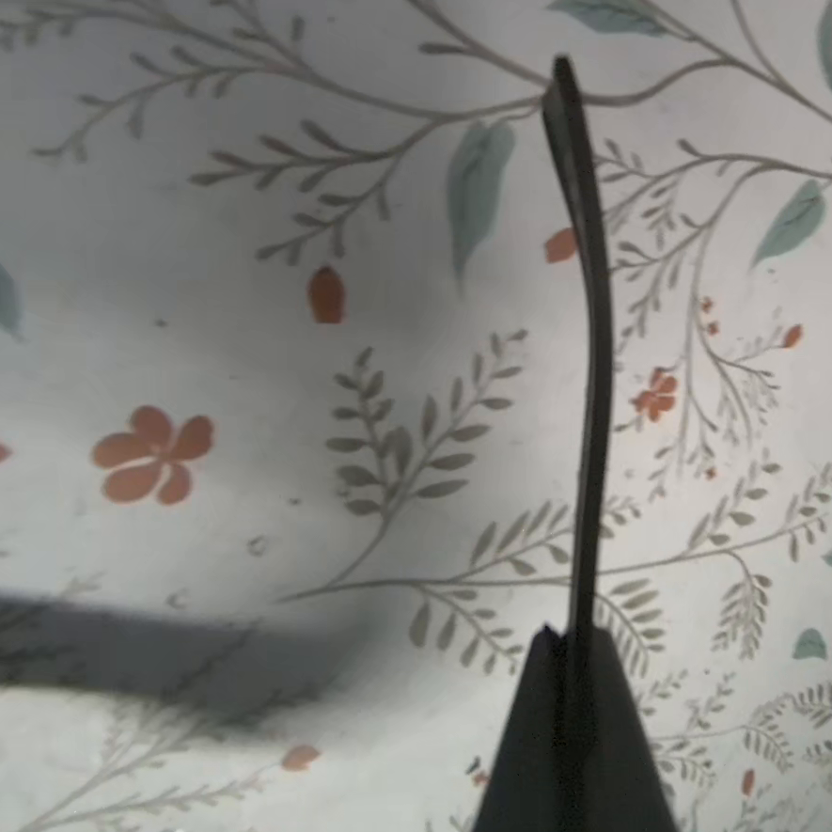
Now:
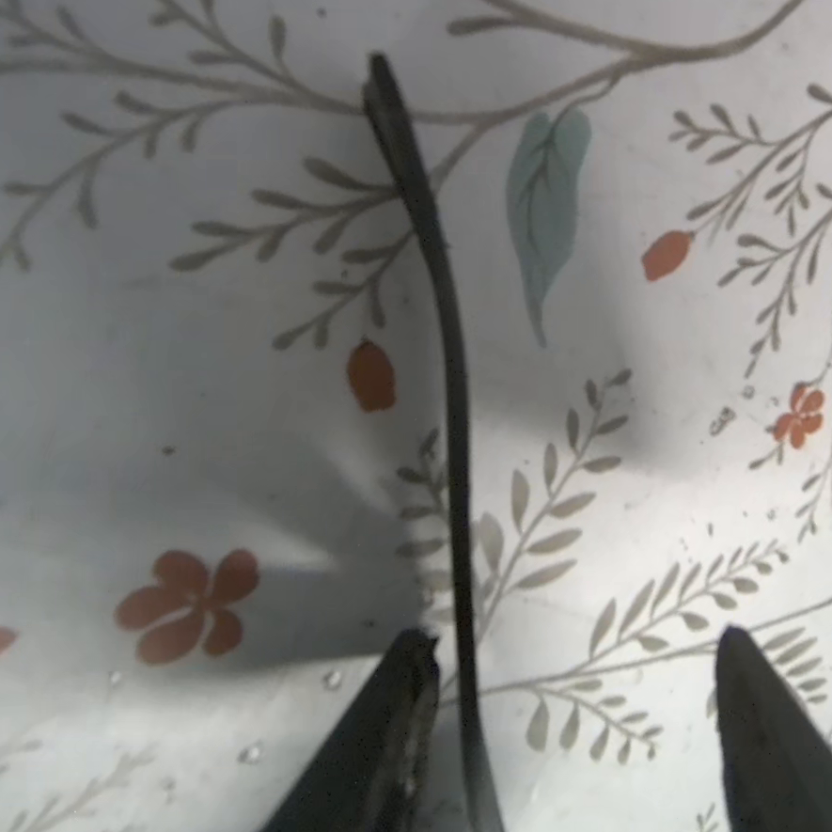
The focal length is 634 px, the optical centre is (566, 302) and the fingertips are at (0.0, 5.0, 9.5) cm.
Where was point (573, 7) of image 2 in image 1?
[512, 50]
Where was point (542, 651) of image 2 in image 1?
[431, 555]
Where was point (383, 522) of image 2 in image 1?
[318, 416]
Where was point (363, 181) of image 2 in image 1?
[342, 145]
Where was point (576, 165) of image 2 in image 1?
[502, 164]
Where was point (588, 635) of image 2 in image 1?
[470, 549]
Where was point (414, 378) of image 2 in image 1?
[359, 303]
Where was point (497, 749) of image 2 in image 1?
[383, 638]
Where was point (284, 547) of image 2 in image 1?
[236, 422]
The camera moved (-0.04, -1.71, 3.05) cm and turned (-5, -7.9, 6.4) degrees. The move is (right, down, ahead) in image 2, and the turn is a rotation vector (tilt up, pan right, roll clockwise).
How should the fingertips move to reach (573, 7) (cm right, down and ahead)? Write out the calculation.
In image 1: (512, 50)
Lens distortion: small, but non-square pixels can throw off triangulation
Depth ≈ 9.0 cm
Right of the camera ≈ 0.1 cm
Down from the camera ≈ -3.9 cm
Offset = (right, down, depth) - fingertips = (0.1, -3.9, 9.0) - (0.0, 5.0, 9.5) = (0.1, -8.9, -0.5) cm
Between the fingers? no
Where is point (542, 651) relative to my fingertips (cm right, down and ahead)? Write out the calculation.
In image 1: (431, 555)
Lens distortion: small
With the camera's turn undone = (431, 555) rotated by (5, 7.9, -6.4) degrees = (547, 497)
Shift in y = 497 - 651 = -154 px
Pixels from centre = 497 - 302 = 195 px
Depth = (focal length · move down - pixels from centre · move ahead) / shift = (634 · (-1.71) - 195 · 3.05) / (-154) = (-1084.14 - 594.75) / (-154) = -1678.89 / (-154) = 10.9 cm
Right of the camera ≈ -0.4 cm
Down from the camera ≈ 5.6 cm
Offset = (right, down, depth) - fingertips = (-0.4, 5.6, 10.9) - (0.0, 5.0, 9.5) = (-0.4, 0.6, 1.4) cm
Between the fingers? maybe
